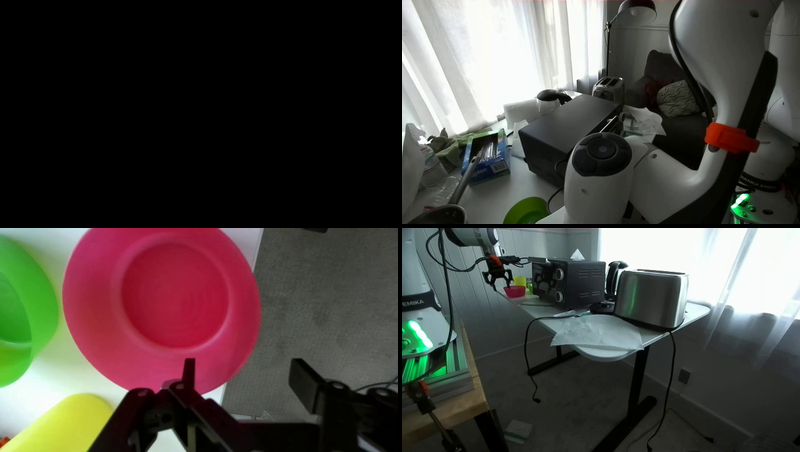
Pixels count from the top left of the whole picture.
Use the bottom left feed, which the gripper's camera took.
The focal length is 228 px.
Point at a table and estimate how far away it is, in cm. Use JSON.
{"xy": [57, 376], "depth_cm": 21.8}
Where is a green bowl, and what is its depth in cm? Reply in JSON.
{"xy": [37, 309], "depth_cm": 15.7}
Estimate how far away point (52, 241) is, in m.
0.168
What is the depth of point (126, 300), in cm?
18.3
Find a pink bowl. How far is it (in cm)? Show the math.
Position in the image: (175, 296)
Edge pixels: (64, 311), (260, 311)
Span in pixels = 260 − 64 = 196 px
Real span ≈ 14.6 cm
Depth = focal length × real span / span in pixels = 228 × 14.6 / 196 = 17.0 cm
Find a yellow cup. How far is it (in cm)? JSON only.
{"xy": [65, 426], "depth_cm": 18.1}
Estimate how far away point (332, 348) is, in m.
1.003
